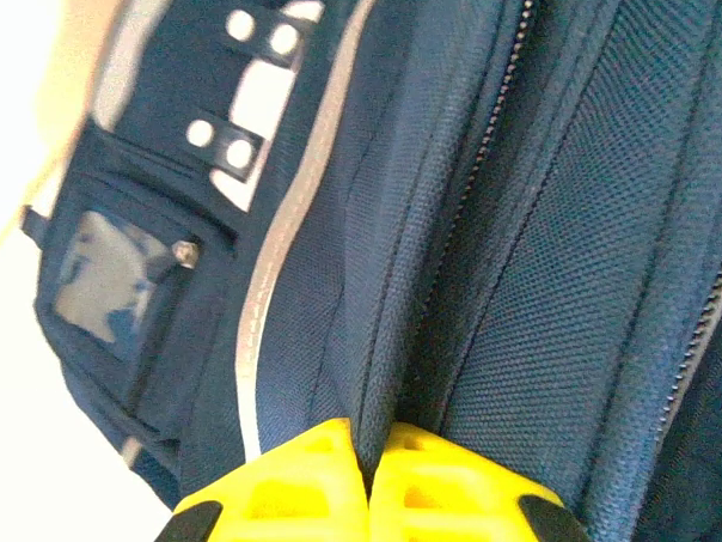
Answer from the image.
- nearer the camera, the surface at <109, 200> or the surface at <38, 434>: The surface at <109, 200>.
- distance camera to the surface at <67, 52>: 16.0 inches.
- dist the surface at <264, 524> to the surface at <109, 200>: 11.5 inches.
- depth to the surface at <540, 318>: 2.9 inches.
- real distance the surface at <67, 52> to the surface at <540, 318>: 18.8 inches.
